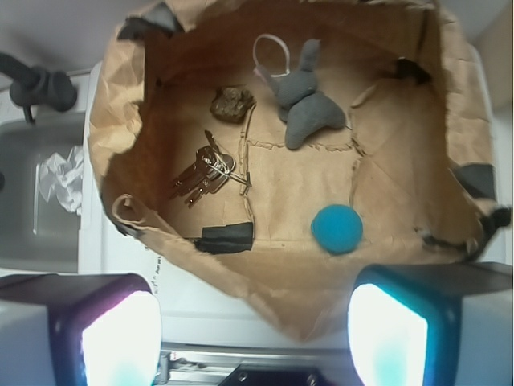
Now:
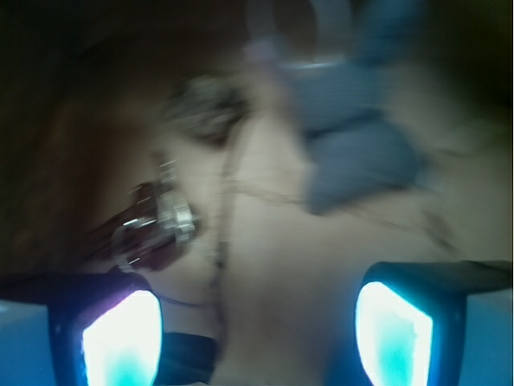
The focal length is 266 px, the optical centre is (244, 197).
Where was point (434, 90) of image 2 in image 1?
[345, 78]
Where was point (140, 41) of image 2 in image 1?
[189, 74]
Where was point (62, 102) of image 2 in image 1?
[150, 111]
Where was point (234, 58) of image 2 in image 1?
[240, 77]
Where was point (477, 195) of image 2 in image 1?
[377, 126]
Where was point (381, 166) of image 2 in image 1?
[317, 115]
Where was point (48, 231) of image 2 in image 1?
[148, 181]
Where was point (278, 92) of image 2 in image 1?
[265, 92]
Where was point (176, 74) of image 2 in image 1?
[210, 90]
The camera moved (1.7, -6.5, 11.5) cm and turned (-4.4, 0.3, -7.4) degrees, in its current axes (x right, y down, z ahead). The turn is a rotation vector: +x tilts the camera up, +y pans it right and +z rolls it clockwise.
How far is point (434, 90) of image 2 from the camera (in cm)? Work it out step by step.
Same point in image 1: (345, 78)
Lens distortion: too large to triangulate
Estimated depth ≈ 12.2 cm
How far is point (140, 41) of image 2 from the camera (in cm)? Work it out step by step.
Same point in image 1: (189, 74)
Lens distortion: too large to triangulate
Estimated depth ≈ 13.7 cm
